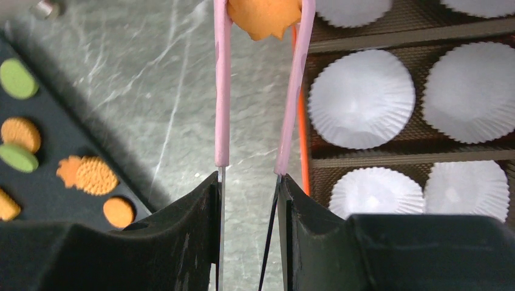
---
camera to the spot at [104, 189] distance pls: Approx. 0.329 m
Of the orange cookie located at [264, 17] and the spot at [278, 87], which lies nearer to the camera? The orange cookie located at [264, 17]
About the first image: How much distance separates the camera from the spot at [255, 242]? Approx. 0.340 m
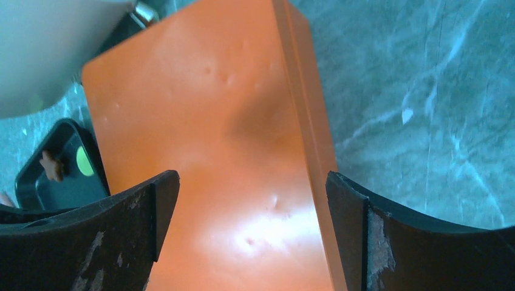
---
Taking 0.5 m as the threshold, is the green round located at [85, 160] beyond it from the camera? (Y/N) N
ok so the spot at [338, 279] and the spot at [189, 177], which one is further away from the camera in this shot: The spot at [189, 177]
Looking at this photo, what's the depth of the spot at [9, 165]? Approx. 0.504 m
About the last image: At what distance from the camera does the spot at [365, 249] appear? Approx. 0.094 m
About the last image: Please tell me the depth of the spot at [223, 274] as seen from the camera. Approx. 0.199 m
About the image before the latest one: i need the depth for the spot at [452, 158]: Approx. 0.228 m
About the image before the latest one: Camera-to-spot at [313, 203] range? Approx. 0.095 m
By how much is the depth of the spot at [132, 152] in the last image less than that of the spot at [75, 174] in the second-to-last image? 0.100 m
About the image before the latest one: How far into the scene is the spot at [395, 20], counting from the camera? Approx. 0.221 m
